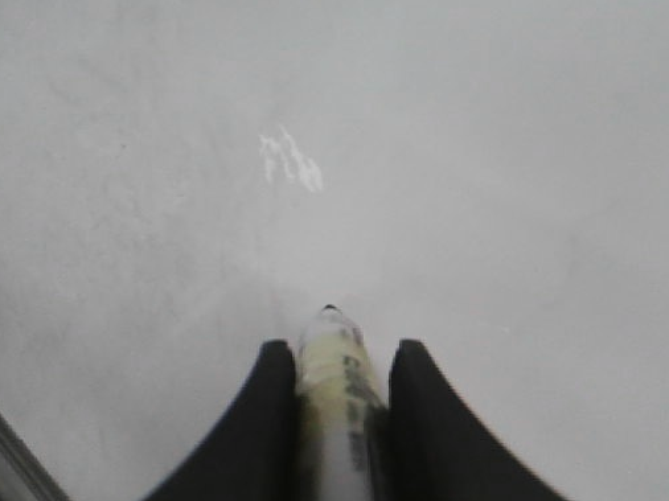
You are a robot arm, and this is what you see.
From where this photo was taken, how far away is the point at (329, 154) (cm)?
Somewhere near 19.9 cm.
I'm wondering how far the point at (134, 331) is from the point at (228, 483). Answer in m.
About 0.166 m.
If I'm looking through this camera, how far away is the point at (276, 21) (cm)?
The depth is 21.0 cm.
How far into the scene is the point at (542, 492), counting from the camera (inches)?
2.9 in, roughly.
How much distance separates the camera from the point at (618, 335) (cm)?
Around 16.2 cm.
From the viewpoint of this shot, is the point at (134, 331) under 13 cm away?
No
